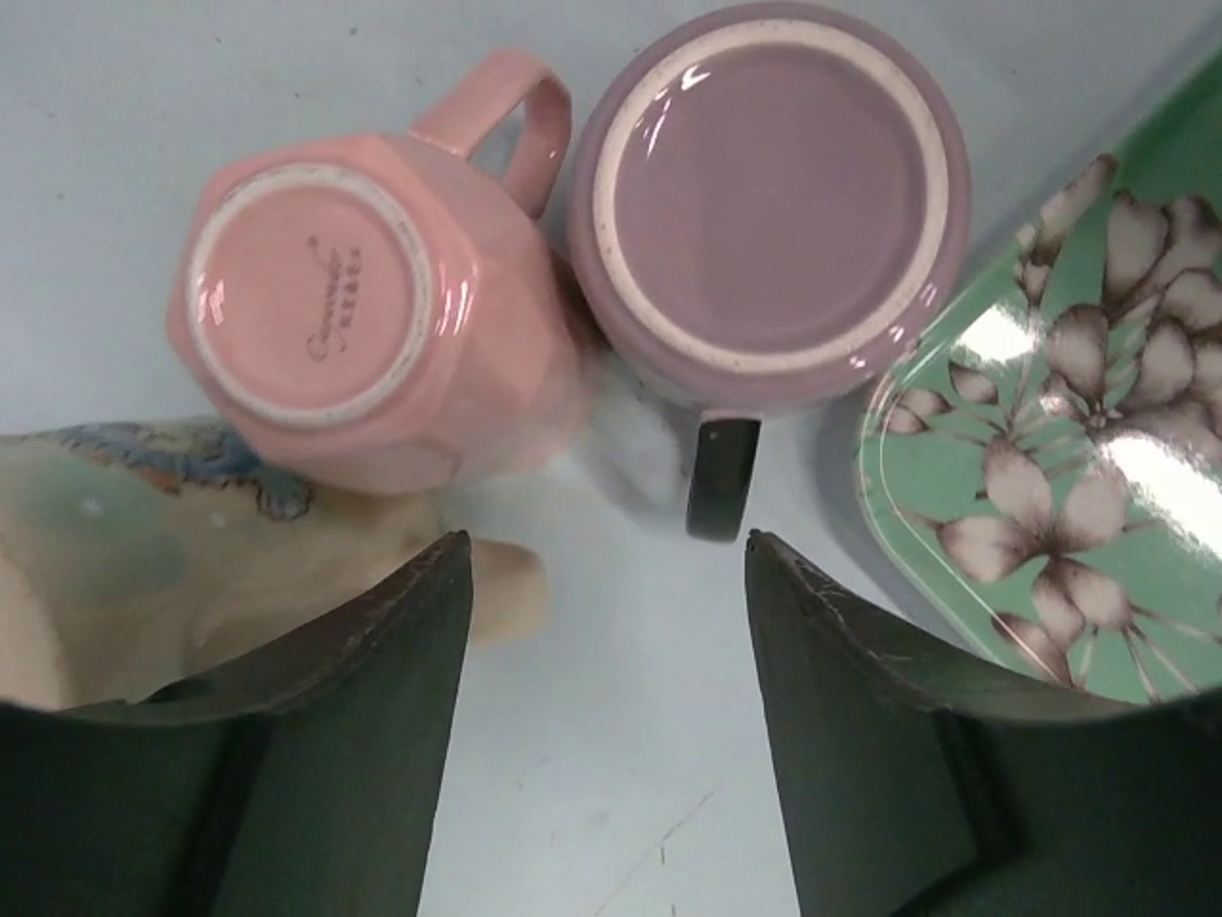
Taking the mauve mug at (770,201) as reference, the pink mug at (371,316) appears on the left side in the photo.
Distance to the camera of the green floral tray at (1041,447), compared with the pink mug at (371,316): farther.
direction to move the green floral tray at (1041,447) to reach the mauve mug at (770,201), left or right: left
